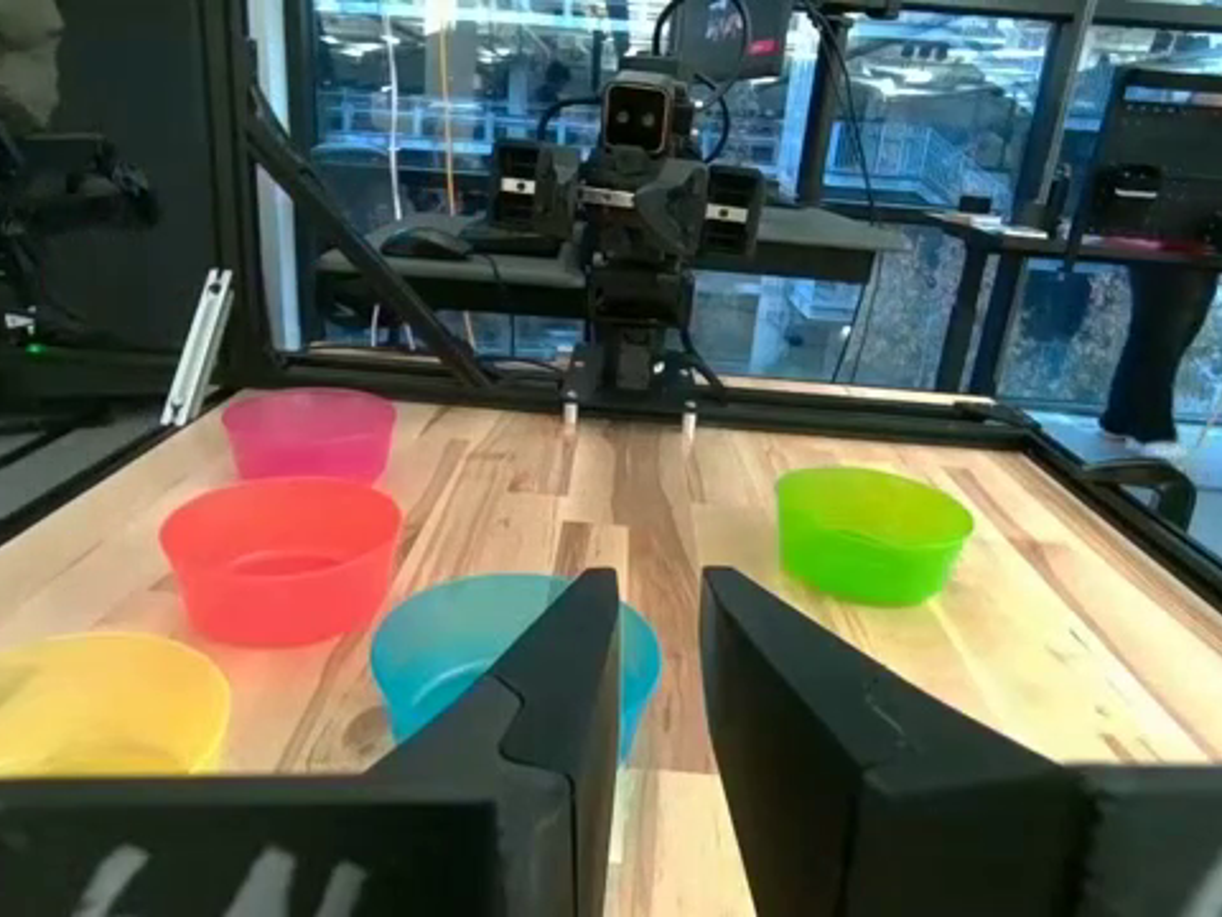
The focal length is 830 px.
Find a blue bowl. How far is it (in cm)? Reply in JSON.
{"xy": [441, 638], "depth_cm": 37.7}
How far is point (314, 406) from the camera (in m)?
0.641
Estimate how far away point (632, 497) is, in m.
0.601
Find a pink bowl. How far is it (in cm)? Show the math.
Pixel: (316, 416)
Edge pixels: (227, 431), (390, 435)
Size in pixels = √((390 - 227)² + (435 - 431)²) = 163 px
True size ≈ 12.1 cm
Depth = focal length × true size / size in pixels = 830 × 12.1 / 163 = 61.6 cm
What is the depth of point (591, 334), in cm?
76.5
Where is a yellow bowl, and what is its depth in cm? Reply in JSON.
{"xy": [92, 704], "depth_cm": 32.6}
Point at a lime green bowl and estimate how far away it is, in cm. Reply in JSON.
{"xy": [843, 538], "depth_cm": 47.1}
